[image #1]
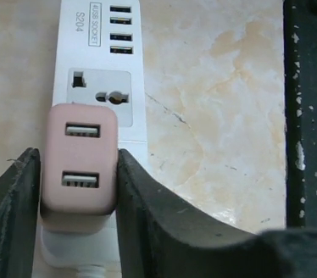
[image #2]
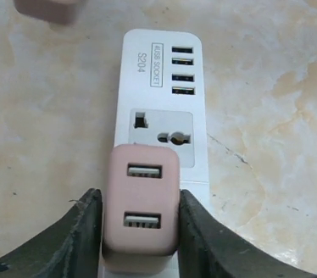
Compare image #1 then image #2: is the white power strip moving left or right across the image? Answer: right
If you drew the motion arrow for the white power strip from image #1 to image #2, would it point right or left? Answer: right
